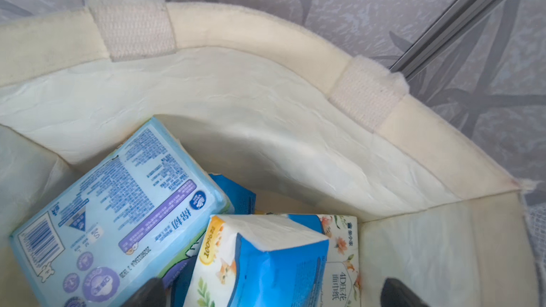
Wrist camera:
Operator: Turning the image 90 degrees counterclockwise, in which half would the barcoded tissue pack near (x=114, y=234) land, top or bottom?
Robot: bottom
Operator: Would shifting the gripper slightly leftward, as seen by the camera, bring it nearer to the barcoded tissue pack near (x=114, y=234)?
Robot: yes
